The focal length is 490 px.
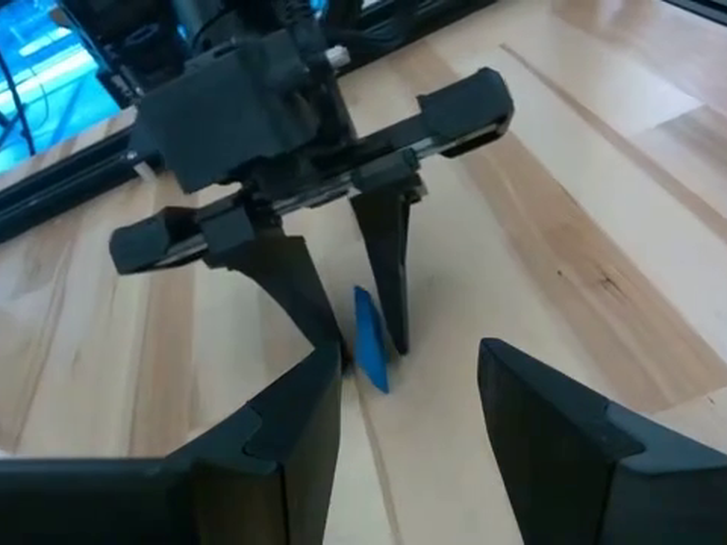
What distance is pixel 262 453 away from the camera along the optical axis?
60mm

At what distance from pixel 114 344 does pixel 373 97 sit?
26.2 cm

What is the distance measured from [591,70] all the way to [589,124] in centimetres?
5.8

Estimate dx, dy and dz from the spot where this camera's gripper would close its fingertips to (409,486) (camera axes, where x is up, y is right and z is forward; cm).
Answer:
(-6.1, 0.7, 7.4)

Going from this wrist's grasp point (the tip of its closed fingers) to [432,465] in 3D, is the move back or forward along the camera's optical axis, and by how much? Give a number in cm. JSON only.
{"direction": "forward", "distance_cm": 7.6}

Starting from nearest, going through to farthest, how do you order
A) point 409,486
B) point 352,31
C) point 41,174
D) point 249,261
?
point 409,486, point 249,261, point 352,31, point 41,174

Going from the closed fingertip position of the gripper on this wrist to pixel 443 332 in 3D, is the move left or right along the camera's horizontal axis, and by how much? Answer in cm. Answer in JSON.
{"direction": "right", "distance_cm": 2.6}

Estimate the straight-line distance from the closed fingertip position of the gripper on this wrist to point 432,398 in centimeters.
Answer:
10.1

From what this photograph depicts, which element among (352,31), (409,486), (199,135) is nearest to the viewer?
(199,135)

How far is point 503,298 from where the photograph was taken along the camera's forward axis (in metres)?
0.22

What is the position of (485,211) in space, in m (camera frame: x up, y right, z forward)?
(0.033, 0.065, 0.264)

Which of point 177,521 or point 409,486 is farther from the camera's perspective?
point 409,486

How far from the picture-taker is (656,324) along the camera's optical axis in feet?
0.62

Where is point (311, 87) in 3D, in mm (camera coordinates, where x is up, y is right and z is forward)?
(61, -17, 161)

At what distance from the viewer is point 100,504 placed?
0.119 ft

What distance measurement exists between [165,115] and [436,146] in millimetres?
105

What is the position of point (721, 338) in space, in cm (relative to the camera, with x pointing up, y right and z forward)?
(-2.4, 13.1, 17.7)

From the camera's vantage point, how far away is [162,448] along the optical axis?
238 mm

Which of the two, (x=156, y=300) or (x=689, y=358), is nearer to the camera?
(x=689, y=358)

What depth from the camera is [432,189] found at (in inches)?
11.46

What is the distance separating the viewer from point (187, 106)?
15.9 cm

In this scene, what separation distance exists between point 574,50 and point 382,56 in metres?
0.17

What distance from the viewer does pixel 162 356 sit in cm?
28.2

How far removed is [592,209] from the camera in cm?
23.7

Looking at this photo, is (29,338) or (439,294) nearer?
(439,294)

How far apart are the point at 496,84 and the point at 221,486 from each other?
185mm

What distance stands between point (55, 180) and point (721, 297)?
1.787 ft
